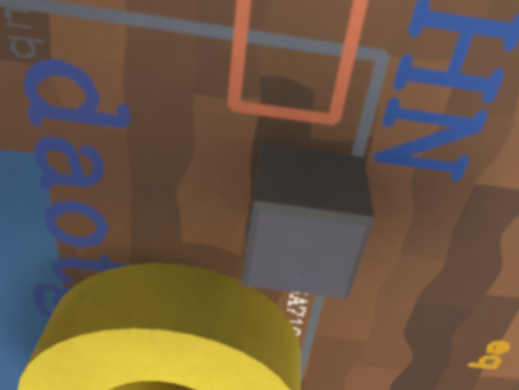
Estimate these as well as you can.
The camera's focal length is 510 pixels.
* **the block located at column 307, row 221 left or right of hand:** Right.
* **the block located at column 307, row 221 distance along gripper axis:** 8 mm.
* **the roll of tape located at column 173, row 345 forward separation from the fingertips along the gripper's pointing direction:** 10 mm.
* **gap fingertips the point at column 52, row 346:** 50 mm.
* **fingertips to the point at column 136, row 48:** 53 mm.
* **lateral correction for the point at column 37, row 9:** Left.
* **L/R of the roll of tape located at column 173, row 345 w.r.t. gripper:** Left.
